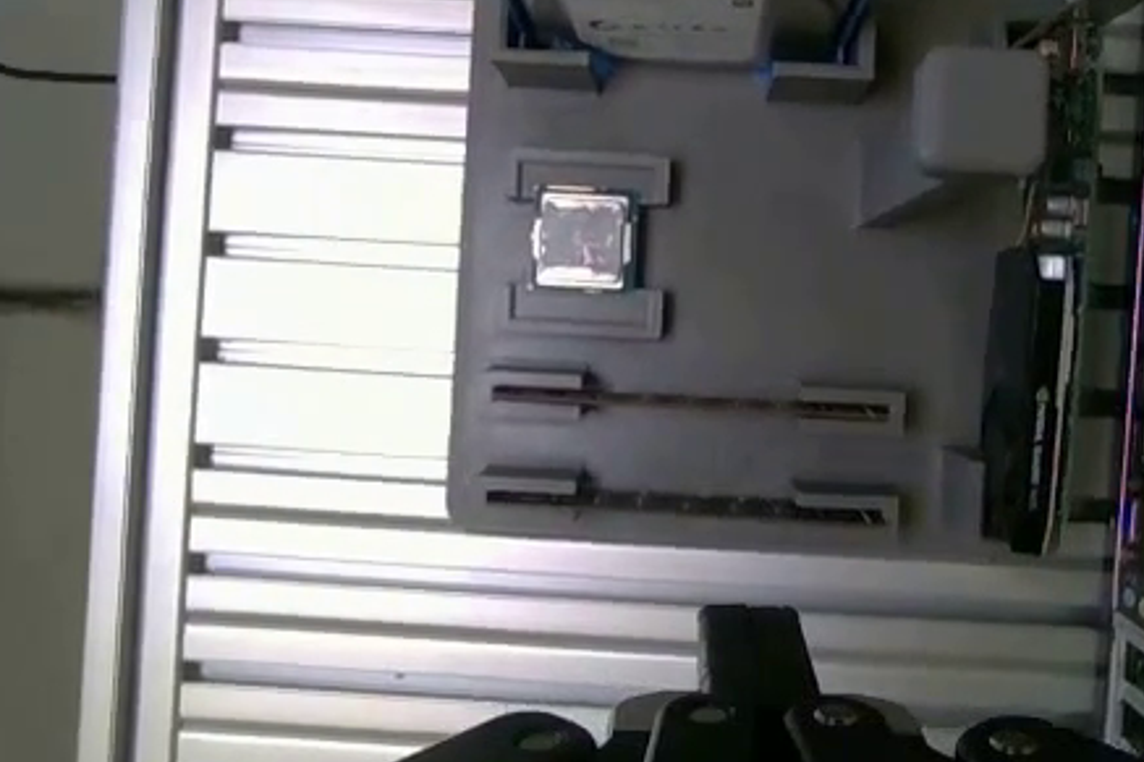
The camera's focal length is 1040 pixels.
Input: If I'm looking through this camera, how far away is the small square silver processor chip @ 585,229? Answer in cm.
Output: 36.1cm.
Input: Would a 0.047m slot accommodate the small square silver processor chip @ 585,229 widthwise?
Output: Yes.
